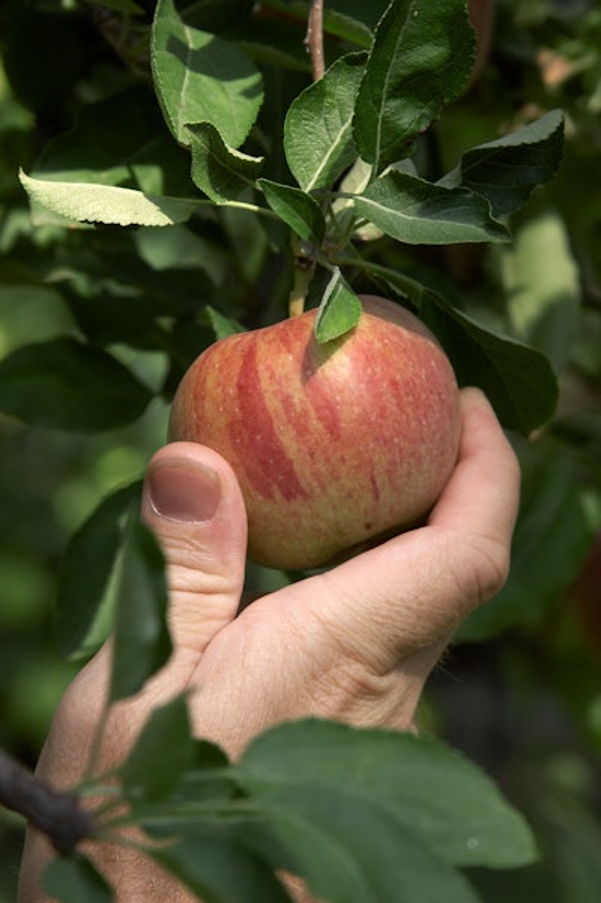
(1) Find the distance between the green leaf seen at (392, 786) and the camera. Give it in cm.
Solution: 45.1 cm
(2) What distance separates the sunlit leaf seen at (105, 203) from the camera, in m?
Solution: 0.591 m
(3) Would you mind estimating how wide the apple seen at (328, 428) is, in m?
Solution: 0.079 m
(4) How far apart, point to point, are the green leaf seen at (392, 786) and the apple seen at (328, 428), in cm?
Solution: 14.4 cm
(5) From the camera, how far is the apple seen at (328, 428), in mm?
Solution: 572 mm
